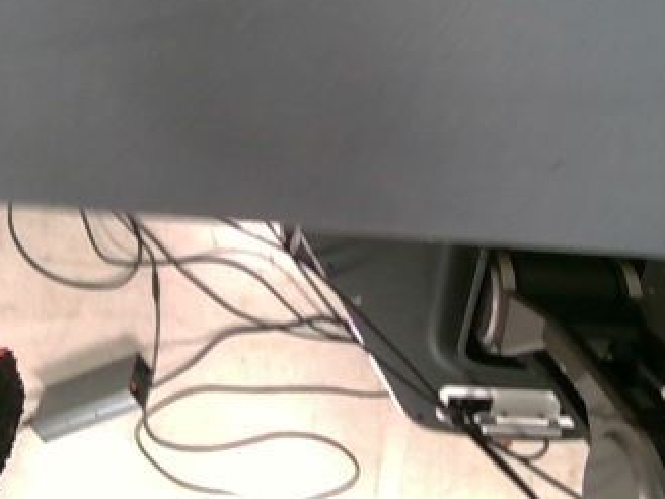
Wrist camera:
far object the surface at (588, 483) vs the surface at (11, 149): The surface at (588, 483).
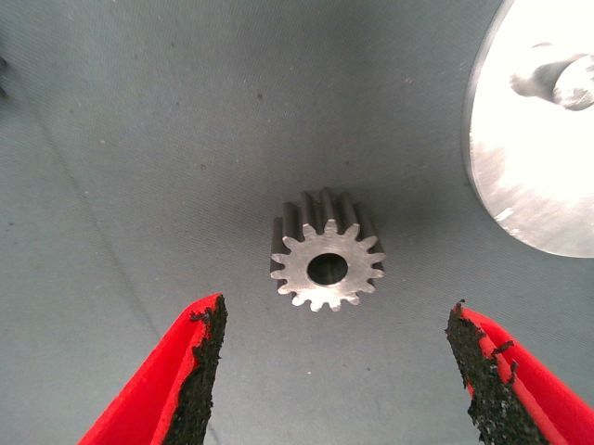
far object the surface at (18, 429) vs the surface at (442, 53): The surface at (18, 429).
